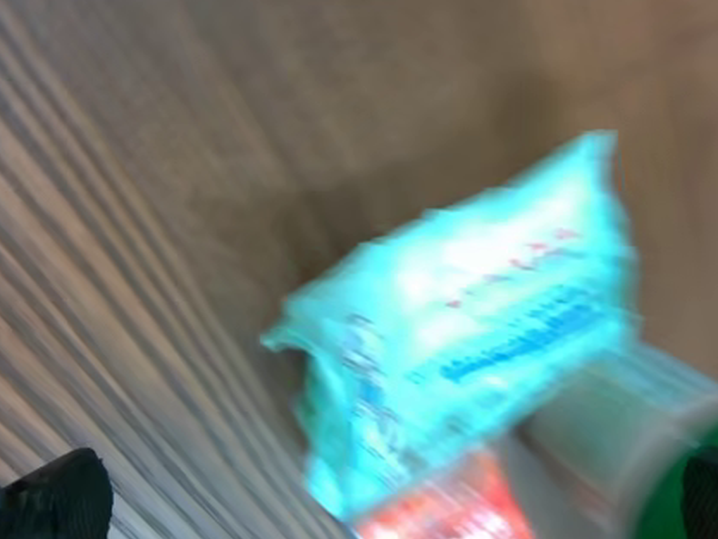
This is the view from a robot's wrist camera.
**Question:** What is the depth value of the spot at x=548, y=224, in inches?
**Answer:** 6.3

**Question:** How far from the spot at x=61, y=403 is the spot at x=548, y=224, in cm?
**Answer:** 14.9

